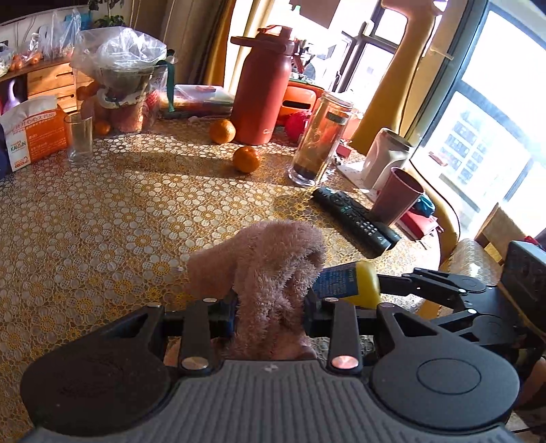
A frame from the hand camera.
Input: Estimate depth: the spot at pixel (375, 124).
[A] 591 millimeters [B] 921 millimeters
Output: B
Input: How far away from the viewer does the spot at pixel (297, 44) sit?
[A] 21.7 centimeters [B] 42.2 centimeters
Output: B
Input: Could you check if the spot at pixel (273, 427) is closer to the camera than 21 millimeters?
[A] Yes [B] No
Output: B
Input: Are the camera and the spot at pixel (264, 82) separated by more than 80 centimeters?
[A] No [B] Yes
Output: A
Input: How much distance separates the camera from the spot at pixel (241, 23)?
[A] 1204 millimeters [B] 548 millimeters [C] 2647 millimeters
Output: A
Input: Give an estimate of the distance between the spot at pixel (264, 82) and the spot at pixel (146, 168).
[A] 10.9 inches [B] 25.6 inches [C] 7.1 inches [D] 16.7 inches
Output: A
